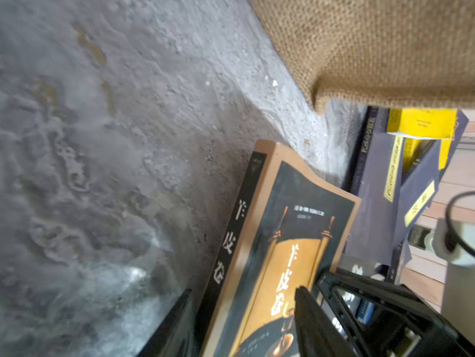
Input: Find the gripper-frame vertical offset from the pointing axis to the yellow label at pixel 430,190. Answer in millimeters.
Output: Go 91 millimeters down.
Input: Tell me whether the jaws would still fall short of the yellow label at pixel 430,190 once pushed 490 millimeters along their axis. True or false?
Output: false
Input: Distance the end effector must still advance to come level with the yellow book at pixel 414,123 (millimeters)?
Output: It's 192 millimeters.
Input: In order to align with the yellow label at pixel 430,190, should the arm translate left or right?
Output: It's right for the yellow label at pixel 430,190.
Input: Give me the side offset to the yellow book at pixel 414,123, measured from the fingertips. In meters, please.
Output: Best guess: 0.211 meters to the right.
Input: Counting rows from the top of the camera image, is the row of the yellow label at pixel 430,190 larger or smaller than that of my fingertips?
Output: The row number is smaller for the yellow label at pixel 430,190.
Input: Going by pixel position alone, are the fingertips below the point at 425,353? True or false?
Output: False.
